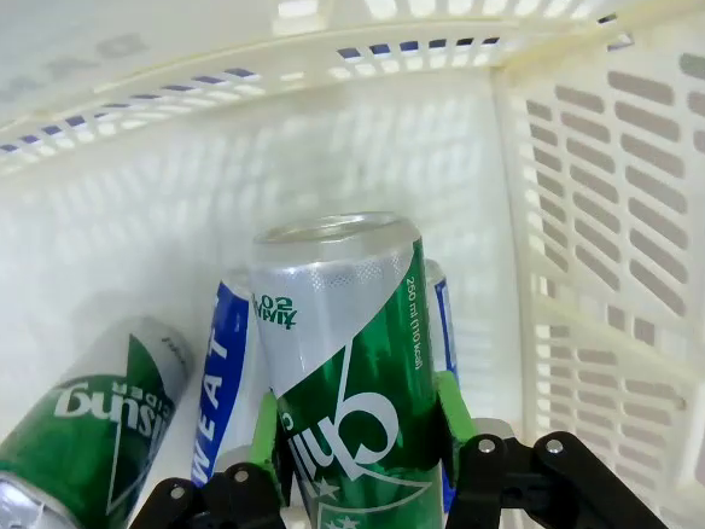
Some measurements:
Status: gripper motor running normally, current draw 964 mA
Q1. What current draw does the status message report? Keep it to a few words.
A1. 964 mA

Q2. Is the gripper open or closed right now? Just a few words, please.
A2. Closed around a can

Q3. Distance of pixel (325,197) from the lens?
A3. 8.4 in

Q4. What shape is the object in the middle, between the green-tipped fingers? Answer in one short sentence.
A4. It is a cylinder.

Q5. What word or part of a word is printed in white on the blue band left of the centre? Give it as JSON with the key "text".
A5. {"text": "WEAT"}

